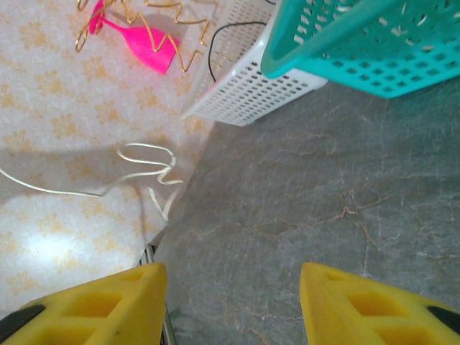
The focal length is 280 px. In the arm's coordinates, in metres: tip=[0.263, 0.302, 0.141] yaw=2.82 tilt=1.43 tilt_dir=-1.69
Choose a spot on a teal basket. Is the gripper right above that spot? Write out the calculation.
Teal basket: at (385, 48)
Going straight down, the gripper lands: below the picture
Gap right in the picture ≈ 0.081 m
Gap up in the picture ≈ 0.124 m
Picture right, in the arm's axes = (cos(yaw), sin(yaw)) = (cos(2.82), sin(2.82)) = (-0.949, 0.316)
Picture up, in the arm's axes = (-sin(yaw), cos(yaw)) = (-0.316, -0.949)
Move = gap right * picture right + gap up * picture up = 0.081 * (-0.949, 0.316) + 0.124 * (-0.316, -0.949) = (-0.116, -0.092) m
Goal = tip + move = (0.263, 0.302) + (-0.116, -0.092) = (0.147, 0.210) m
Length of the move = sqrt((-0.116)^2 + (-0.092)^2) = 0.148 m
Lined up (within 0.02 m)? 0.148 >= 0.02, so no
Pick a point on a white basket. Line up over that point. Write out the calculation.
White basket: at (243, 96)
Going straight down, the gripper lands: below the picture
Gap right in the picture ≈ -0.050 m
Gap up in the picture ≈ 0.283 m
Picture right, in the arm's axes = (cos(yaw), sin(yaw)) = (cos(2.82), sin(2.82)) = (-0.949, 0.316)
Picture up, in the arm's axes = (-sin(yaw), cos(yaw)) = (-0.316, -0.949)
Move = gap right * picture right + gap up * picture up = -0.050 * (-0.949, 0.316) + 0.283 * (-0.316, -0.949) = (-0.042, -0.284) m
Goal = tip + move = (0.263, 0.302) + (-0.042, -0.284) = (0.221, 0.018) m
Length of the move = sqrt((-0.042)^2 + (-0.284)^2) = 0.287 m
Lined up to begin with (within 0.02 m)? 0.287 >= 0.02, so no
